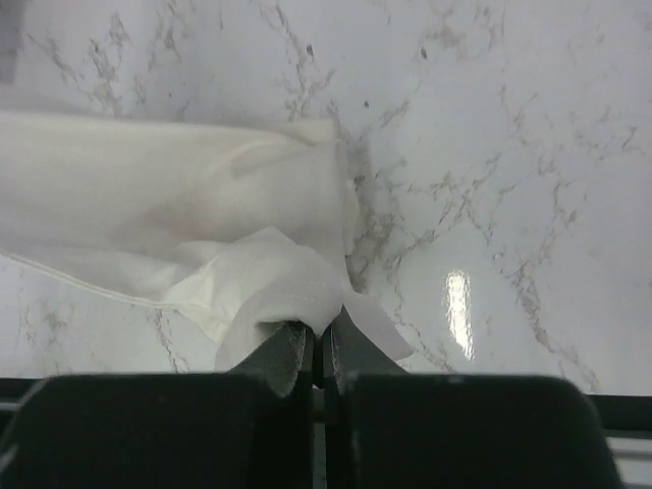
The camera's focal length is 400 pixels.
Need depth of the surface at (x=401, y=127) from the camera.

about 42.8 cm

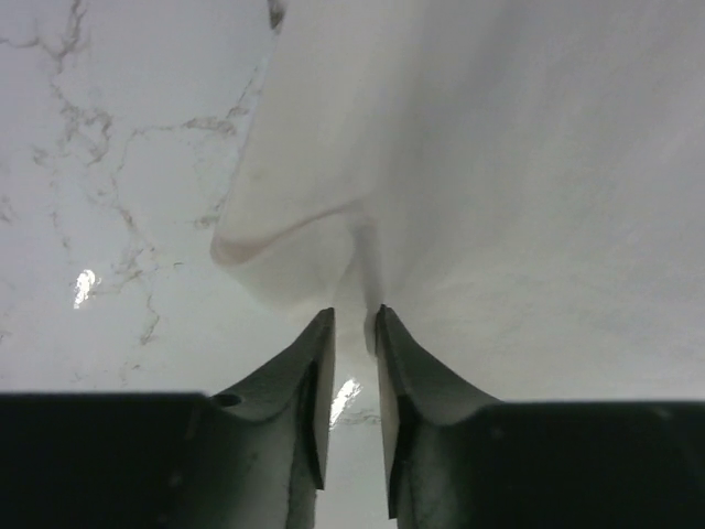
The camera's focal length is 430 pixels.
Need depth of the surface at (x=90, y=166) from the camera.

about 14.7 cm

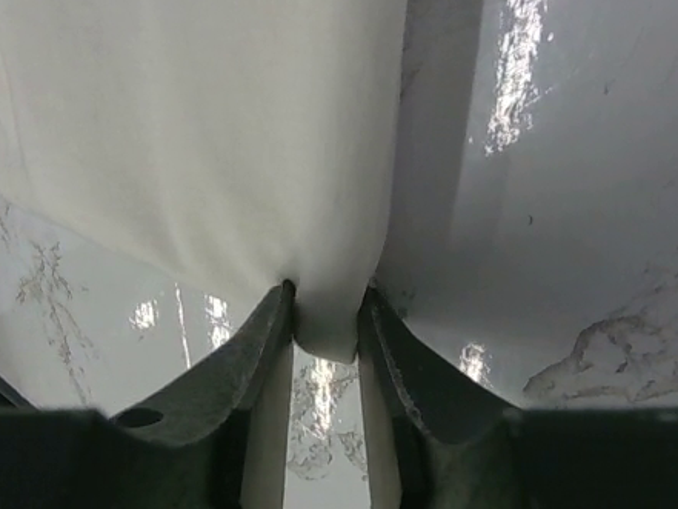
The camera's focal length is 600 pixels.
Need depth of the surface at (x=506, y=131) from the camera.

about 11.2 cm

